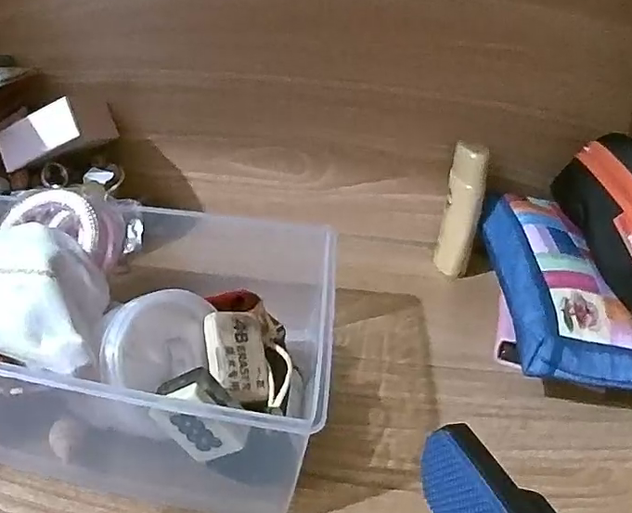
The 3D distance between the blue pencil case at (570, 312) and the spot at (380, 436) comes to 13.0 centimetres.
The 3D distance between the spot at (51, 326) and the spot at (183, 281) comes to 15.5 centimetres.
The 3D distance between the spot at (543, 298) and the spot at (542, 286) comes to 1.1 centimetres.
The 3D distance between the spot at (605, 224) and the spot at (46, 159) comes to 39.7 centimetres.
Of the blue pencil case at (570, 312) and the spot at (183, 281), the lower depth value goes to the blue pencil case at (570, 312).
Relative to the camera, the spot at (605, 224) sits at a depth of 32.9 centimetres.
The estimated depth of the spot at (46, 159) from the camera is 39.9 centimetres.
